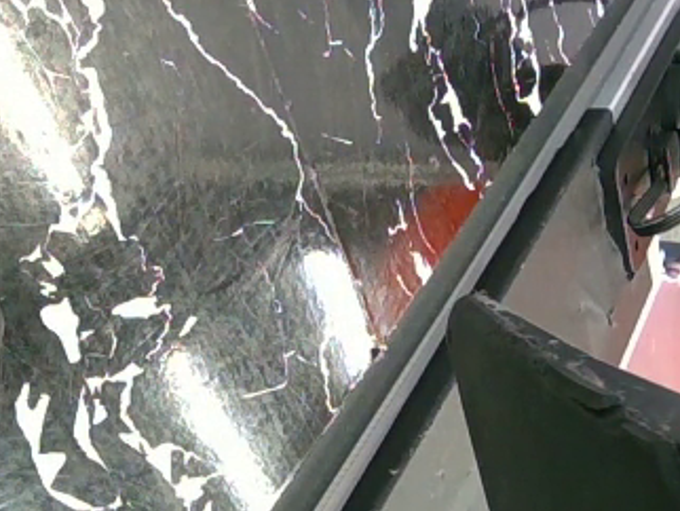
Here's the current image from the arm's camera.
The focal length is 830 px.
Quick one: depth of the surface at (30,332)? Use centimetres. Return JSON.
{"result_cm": 15.6}
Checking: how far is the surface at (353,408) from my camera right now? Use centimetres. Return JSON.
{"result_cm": 25.5}
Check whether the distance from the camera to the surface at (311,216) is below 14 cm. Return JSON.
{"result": false}
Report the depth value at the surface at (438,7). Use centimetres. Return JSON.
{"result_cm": 27.4}
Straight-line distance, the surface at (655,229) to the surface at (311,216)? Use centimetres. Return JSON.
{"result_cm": 26.7}
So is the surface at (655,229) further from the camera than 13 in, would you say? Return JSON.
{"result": true}
